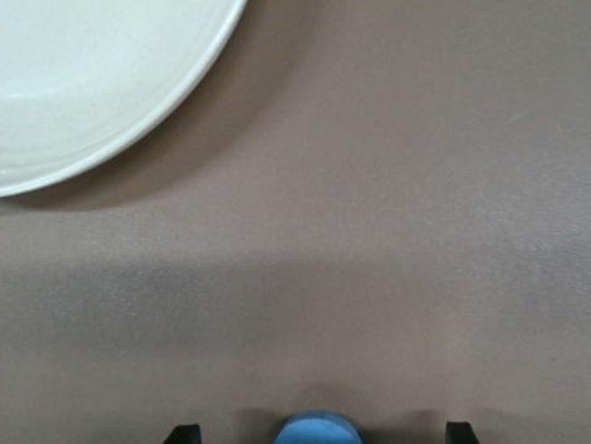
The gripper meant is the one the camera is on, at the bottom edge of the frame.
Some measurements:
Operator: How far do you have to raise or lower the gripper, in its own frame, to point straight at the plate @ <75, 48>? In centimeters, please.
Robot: up: 13.2 centimeters
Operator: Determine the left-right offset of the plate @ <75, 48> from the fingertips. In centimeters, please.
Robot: left: 8.8 centimeters
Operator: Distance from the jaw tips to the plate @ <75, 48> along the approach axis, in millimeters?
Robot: 24 millimeters
